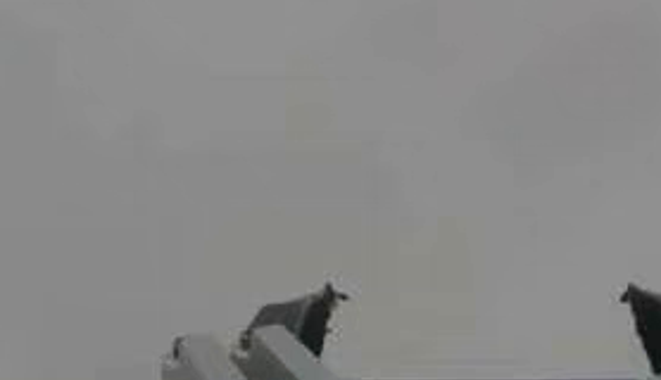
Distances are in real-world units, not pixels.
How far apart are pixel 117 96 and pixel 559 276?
1.398 feet

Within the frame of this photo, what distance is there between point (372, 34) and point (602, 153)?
0.228 metres

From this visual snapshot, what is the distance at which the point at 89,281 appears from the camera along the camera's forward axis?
75.1cm

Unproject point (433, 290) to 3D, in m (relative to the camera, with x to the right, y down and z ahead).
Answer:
(0.094, 0.089, 0.700)

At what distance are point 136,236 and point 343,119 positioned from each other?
0.214 metres

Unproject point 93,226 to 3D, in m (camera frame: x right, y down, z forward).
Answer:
(-0.209, 0.031, 0.745)

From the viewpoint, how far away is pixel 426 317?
2.309 feet

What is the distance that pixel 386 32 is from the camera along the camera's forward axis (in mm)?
680

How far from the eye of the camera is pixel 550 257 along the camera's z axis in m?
0.680

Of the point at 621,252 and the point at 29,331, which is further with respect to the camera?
the point at 29,331

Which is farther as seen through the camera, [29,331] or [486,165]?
[29,331]

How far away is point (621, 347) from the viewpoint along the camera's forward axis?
26.84 inches

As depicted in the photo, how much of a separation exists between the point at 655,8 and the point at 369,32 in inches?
9.93

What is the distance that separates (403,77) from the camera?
68.2cm

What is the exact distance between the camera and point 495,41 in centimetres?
66.5

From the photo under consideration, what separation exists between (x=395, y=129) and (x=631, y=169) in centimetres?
21.0

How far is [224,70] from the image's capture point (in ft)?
2.324

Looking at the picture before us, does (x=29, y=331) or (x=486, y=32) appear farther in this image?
(x=29, y=331)

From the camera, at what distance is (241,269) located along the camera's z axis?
2.380 feet

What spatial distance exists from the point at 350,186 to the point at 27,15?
0.330m

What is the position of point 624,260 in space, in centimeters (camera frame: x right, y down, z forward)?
(26.0, 6.3, 67.0)
